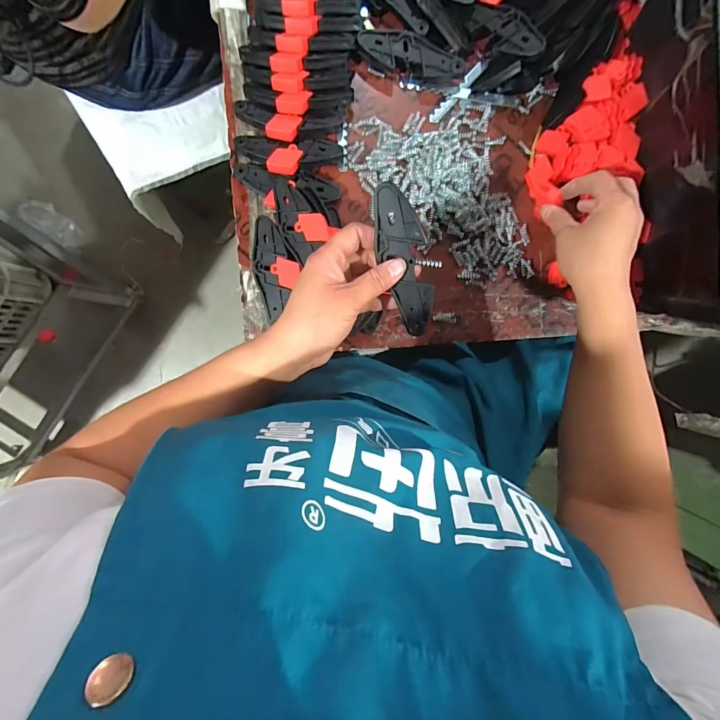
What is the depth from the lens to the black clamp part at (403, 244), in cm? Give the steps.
Edge pixels: (389, 182), (414, 337)
True size parallel to the image plane ≈ 12.9 cm
Size in the image = √((414 - 389)² + (337 - 182)²) = 157 px
Focal length ≈ 370 px
Depth = focal length · true size / size in the image = 370 · 12.9 / 157 = 30.4 cm
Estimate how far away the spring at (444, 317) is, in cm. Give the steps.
Edge pixels: (432, 316), (457, 318)
True size parallel to the image plane ≈ 3.2 cm
Size in the image = √((457 - 432)² + (318 - 316)²) = 25 px
Depth = focal length · true size / size in the image = 370 · 3.2 / 25 = 47.4 cm
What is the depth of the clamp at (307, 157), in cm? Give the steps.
Edge pixels: (235, 151), (343, 157)
True size parallel to the image plane ≈ 12.9 cm
Size in the image = √((343 - 235)² + (157 - 151)²) = 108 px
Depth = focal length · true size / size in the image = 370 · 12.9 / 108 = 44.2 cm
